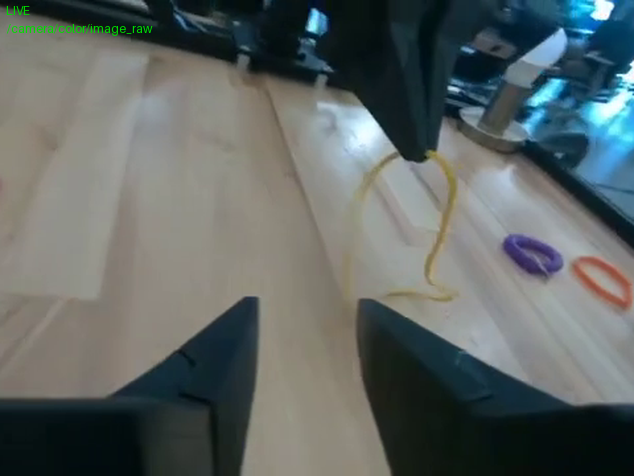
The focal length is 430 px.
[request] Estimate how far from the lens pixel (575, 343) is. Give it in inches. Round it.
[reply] That's 12 in.
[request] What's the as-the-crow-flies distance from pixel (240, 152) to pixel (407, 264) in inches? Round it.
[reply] 7 in or so.
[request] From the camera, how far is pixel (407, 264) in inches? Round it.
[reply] It's 13 in away.
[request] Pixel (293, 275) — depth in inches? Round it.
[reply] 11 in.
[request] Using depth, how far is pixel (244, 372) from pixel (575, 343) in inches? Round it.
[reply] I get 12 in.
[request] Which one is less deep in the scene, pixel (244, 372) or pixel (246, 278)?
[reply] Pixel (244, 372) is nearer the lens.
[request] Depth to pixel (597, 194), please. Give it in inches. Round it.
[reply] I'd say 22 in.
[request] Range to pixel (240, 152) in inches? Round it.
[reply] Approximately 14 in.
